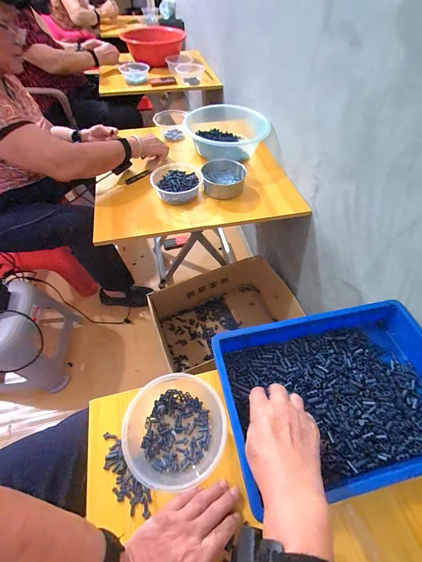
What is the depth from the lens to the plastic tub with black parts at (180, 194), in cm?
76.5
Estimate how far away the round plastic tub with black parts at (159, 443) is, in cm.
38.7
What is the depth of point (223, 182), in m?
0.755
